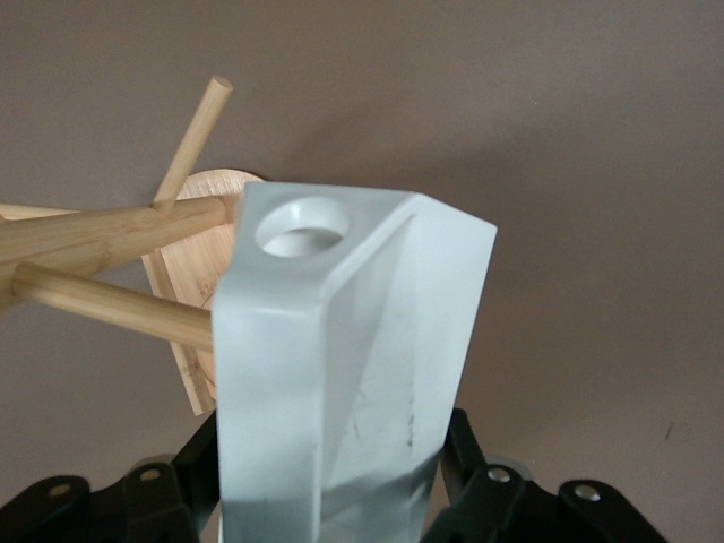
In this photo, of the surface at (261, 382) and the surface at (662, 22), the one closer to the camera is the surface at (261, 382).
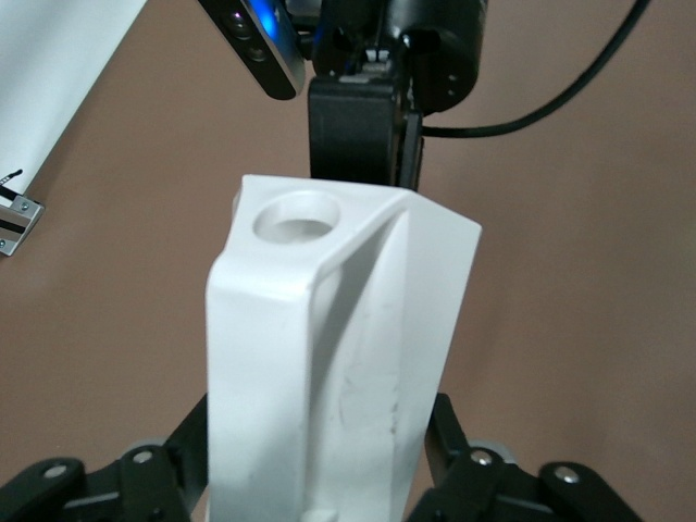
In this photo, of the surface at (335, 489) and the surface at (630, 487), the one closer to the camera is the surface at (335, 489).
